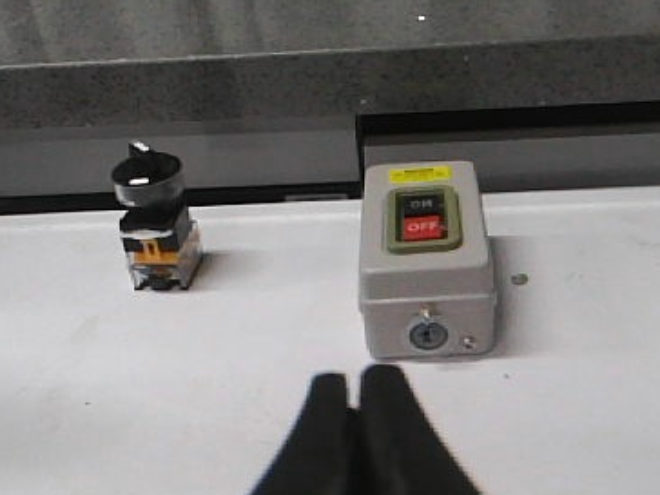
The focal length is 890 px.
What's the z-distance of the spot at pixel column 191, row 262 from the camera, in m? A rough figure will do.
It's about 0.47 m away.
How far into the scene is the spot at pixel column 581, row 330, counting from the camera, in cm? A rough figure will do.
I'd estimate 40 cm.
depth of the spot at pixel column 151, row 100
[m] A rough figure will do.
0.50 m or so.
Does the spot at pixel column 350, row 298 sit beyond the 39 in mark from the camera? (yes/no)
no
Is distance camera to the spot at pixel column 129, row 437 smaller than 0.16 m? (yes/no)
no
